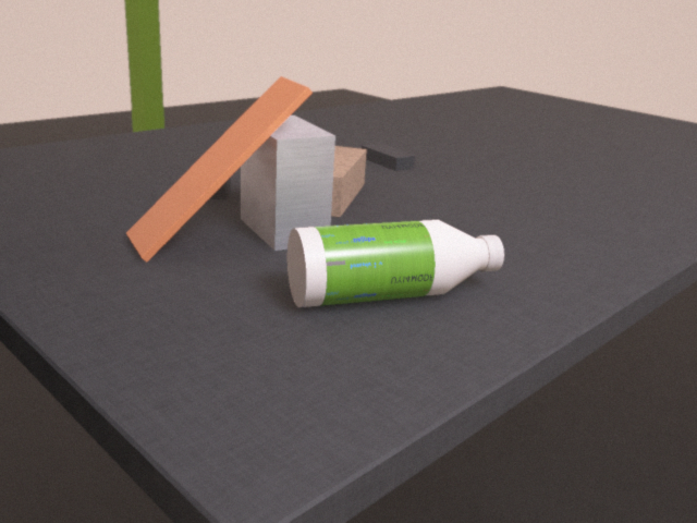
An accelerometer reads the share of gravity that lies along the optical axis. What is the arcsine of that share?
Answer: Approximately 23°.
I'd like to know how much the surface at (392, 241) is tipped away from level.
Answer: Approximately 36°.
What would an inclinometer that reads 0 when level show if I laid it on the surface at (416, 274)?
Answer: Approximately 88°.
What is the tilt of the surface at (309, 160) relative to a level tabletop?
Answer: Approximately 90°.
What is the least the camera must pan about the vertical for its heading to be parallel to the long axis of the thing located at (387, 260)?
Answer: Approximately 70°.
